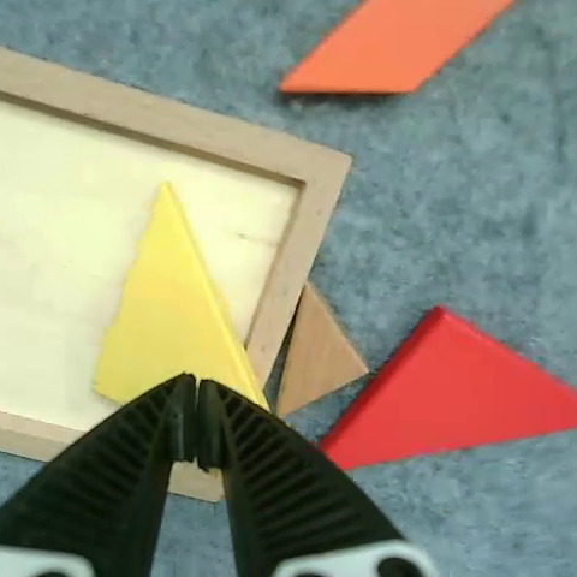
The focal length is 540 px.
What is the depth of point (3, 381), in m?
0.175
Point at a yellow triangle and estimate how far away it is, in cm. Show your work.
Position in the image: (165, 326)
Endpoints: (102, 340), (221, 294)
Apparent size = sqrt((221 - 102)^2 + (340 - 294)^2) = 128 px
Real size ≈ 3.8 cm
Distance = focal length * real size / apparent size = 540 * 3.8 / 128 = 16.0 cm
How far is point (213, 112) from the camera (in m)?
0.148
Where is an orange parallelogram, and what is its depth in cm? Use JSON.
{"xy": [393, 42], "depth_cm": 13.2}
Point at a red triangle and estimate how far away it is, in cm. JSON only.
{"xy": [447, 386], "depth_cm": 16.4}
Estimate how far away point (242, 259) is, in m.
0.158
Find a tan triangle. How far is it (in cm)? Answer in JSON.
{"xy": [315, 355], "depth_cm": 16.1}
